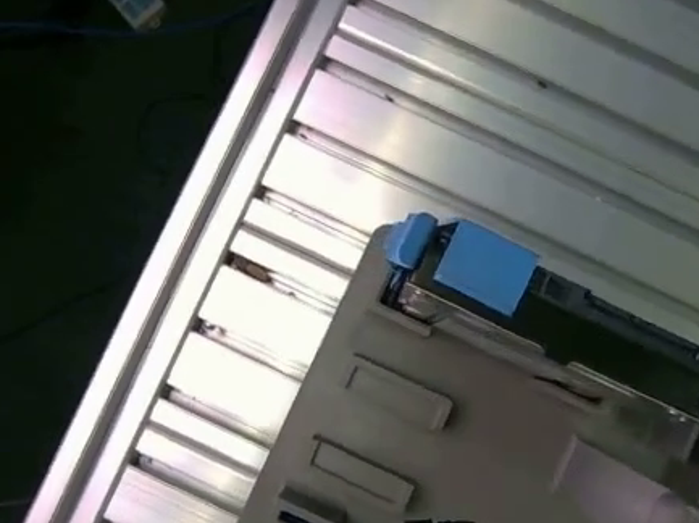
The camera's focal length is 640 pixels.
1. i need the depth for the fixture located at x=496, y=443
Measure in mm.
Roughly 325 millimetres from the viewpoint.
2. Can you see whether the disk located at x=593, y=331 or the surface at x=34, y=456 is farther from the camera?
The surface at x=34, y=456 is the more distant one.
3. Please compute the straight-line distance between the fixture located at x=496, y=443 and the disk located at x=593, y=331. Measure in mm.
Straight line: 157 millimetres.
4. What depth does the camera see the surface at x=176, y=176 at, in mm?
It's roughly 1216 millimetres from the lens.
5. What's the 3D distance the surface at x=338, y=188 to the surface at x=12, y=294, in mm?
They're about 1055 millimetres apart.
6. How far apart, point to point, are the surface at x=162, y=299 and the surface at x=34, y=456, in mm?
I'd say 1007 millimetres.
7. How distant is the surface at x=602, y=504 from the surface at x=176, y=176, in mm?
They're about 1082 millimetres apart.
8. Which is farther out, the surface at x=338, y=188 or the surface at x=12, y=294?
The surface at x=12, y=294 is further.
